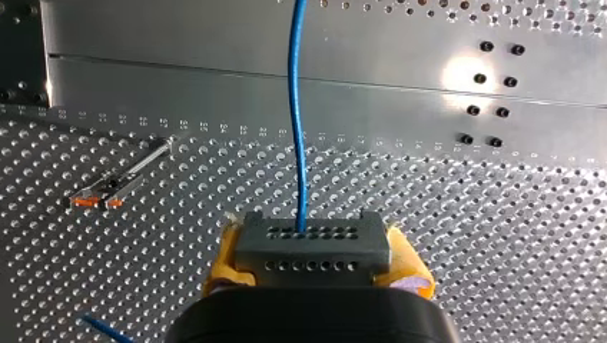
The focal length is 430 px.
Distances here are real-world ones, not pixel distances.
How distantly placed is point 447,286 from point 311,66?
0.950ft

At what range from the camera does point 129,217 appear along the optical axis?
0.465 metres

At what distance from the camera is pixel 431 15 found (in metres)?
0.404

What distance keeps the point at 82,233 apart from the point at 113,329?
0.405ft

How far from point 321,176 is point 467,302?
229 millimetres

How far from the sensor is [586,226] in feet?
1.545

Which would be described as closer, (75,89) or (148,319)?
(75,89)

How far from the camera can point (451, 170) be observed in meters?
0.454

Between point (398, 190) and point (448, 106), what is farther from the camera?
point (398, 190)

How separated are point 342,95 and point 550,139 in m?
0.217

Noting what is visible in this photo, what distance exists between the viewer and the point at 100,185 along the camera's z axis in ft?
1.061

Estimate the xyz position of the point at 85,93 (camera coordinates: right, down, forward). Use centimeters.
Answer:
(-21.6, -8.8, 42.4)

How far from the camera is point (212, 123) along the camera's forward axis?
17.10 inches

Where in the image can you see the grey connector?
(312, 250)

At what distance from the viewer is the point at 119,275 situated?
48.8cm

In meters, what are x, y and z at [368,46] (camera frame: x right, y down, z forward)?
(0.060, -0.131, 0.412)

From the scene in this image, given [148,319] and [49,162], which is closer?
[49,162]

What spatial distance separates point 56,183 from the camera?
1.485 ft
